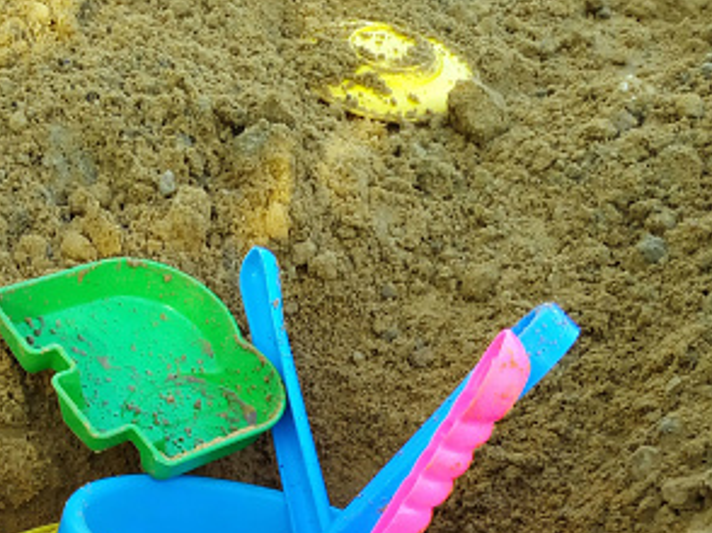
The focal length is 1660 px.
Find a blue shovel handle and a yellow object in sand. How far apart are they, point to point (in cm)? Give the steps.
Blue shovel handle: at (294, 415), depth: about 73.8 cm
Yellow object in sand: at (398, 76), depth: about 86.1 cm
Offset in the image plane: about 19.0 cm
Depth offset = 86.1 - 73.8 = 12.3 cm
Total distance = sqrt(offset in the image plane^2 + depth offset^2) = sqrt(19.0^2 + 12.3^2) = 22.6 cm
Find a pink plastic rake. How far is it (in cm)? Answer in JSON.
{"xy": [429, 480], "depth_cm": 61.4}
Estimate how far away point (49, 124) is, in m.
0.797
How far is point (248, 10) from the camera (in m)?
0.875
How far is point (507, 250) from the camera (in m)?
0.814
